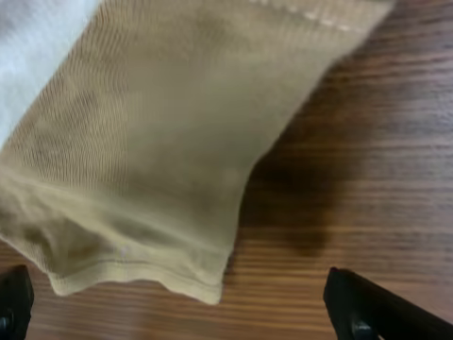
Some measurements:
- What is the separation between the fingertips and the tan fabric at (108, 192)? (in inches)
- Close to 1.5 in.
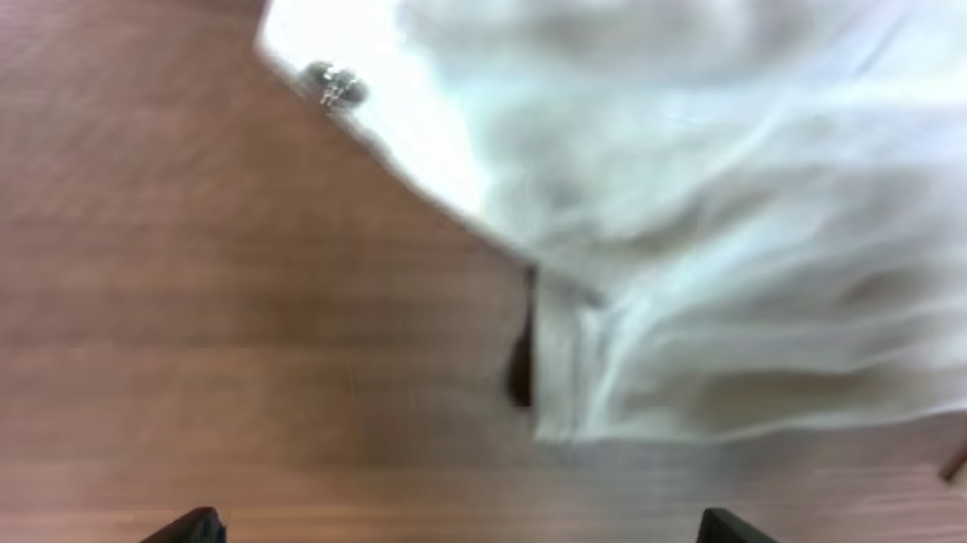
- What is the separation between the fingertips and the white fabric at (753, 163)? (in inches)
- Close to 4.1 in.
